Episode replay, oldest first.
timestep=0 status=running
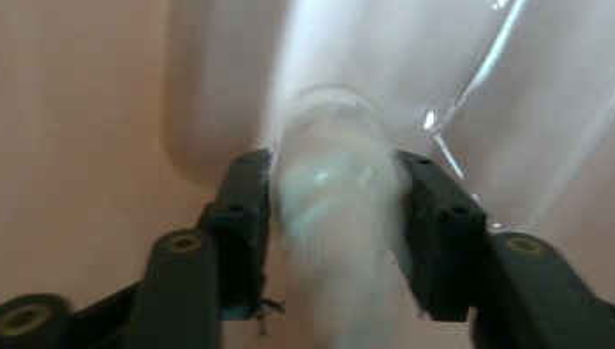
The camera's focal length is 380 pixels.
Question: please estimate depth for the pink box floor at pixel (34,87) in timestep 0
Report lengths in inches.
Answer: approx. 5.0 in

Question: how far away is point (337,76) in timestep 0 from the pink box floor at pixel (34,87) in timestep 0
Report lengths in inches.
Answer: approx. 4.1 in

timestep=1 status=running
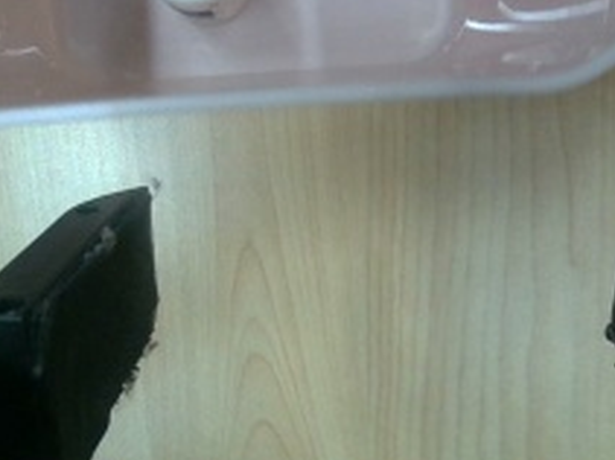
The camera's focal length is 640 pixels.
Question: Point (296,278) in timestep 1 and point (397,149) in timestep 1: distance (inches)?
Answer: approx. 2.5 in

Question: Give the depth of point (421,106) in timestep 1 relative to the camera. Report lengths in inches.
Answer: approx. 9.3 in

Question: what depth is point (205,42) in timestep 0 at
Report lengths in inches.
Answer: approx. 4.6 in

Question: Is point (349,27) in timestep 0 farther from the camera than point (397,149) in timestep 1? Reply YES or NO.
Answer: NO

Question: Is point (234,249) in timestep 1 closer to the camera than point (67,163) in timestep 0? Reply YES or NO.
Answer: NO

